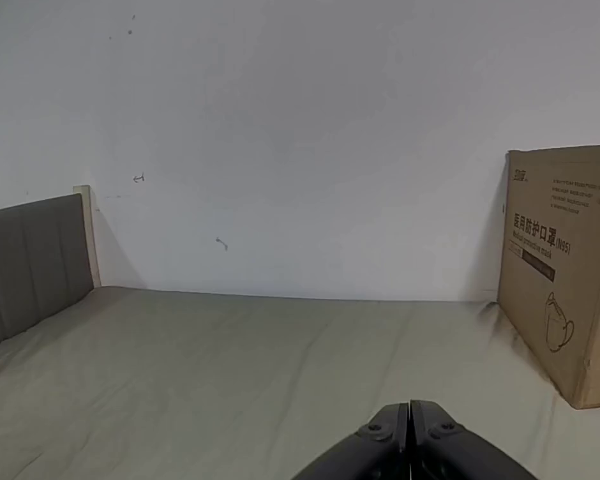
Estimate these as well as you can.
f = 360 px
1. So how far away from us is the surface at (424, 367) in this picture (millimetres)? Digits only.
715
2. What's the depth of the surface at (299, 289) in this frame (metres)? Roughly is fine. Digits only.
1.21
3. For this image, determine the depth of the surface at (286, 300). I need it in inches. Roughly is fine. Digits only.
46
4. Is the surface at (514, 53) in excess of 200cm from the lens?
No.
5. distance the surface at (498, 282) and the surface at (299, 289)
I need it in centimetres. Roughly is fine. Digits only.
66
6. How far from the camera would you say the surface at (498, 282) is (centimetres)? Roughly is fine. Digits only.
104
